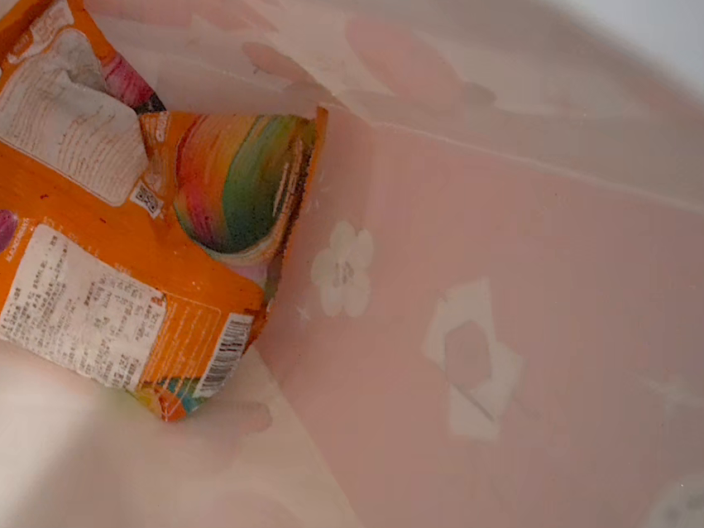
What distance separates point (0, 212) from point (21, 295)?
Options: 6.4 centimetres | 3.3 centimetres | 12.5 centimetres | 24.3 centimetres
3.3 centimetres
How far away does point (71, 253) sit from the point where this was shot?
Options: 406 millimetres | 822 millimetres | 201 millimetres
201 millimetres
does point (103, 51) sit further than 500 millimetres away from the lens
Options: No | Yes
No
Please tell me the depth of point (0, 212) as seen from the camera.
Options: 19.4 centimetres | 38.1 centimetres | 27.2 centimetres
19.4 centimetres
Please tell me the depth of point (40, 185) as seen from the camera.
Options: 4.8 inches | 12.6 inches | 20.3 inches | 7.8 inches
7.8 inches
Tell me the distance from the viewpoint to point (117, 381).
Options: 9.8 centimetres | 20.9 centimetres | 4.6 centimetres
20.9 centimetres
